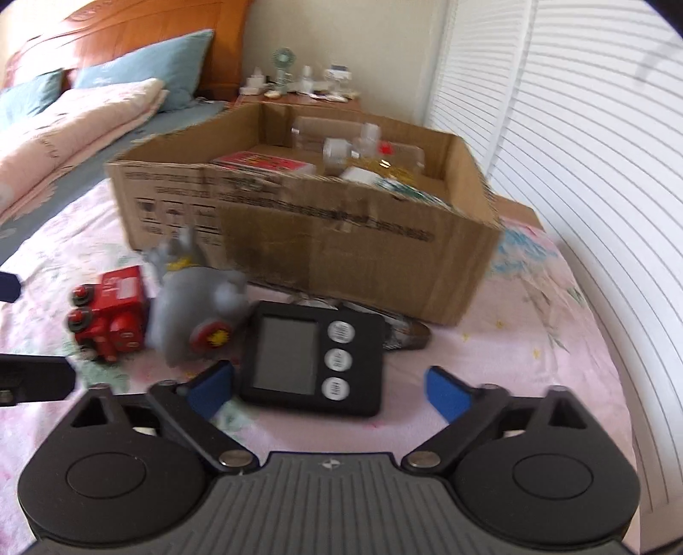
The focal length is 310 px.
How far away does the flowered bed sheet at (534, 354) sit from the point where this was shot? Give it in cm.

about 17.7 centimeters

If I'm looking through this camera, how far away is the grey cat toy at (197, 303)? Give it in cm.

about 13.7 centimeters

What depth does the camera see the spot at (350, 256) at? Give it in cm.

about 16.9 centimeters

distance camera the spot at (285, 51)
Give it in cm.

about 97.3 centimeters

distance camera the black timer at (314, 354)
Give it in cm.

about 15.1 centimeters

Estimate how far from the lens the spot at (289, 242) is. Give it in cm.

about 17.3 centimeters

